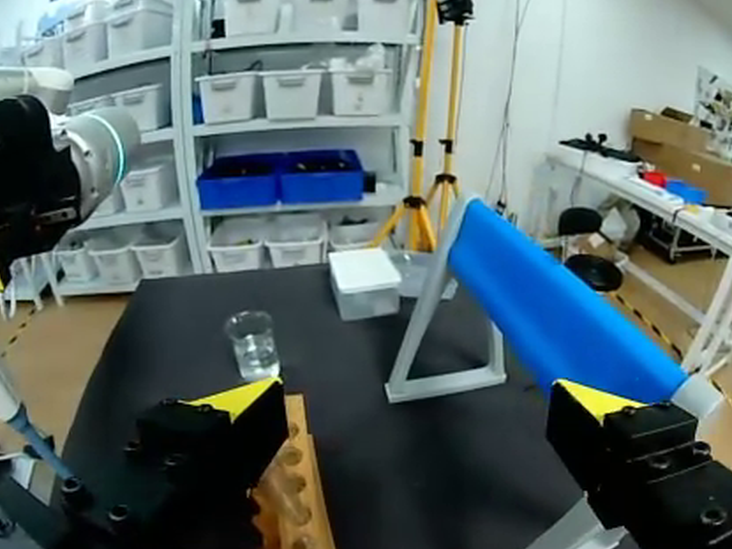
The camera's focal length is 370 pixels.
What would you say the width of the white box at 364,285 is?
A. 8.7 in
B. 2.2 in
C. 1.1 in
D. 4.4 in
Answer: D
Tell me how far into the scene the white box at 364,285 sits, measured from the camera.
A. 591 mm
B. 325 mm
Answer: A
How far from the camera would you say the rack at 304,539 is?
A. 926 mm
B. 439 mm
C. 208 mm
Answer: C
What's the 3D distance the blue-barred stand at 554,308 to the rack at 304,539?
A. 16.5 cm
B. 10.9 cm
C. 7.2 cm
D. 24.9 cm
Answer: D
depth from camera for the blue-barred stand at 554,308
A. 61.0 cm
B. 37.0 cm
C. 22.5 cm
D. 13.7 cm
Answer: C
